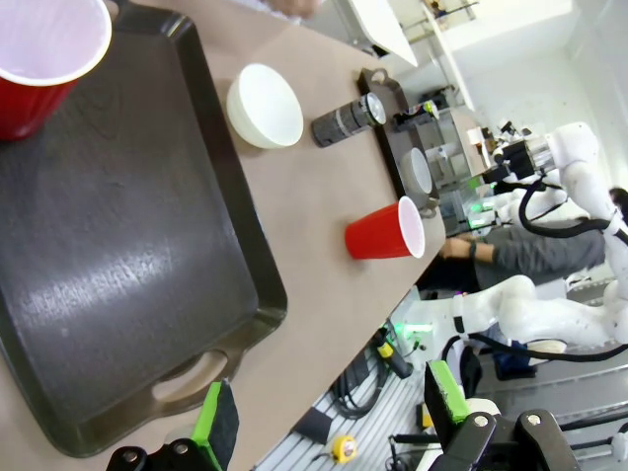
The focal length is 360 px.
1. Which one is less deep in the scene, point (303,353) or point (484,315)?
point (303,353)
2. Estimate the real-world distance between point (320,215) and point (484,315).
approximately 61.8 cm
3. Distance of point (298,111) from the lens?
approximately 45.9 cm
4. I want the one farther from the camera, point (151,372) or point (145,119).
point (145,119)
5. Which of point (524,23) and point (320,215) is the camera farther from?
point (524,23)
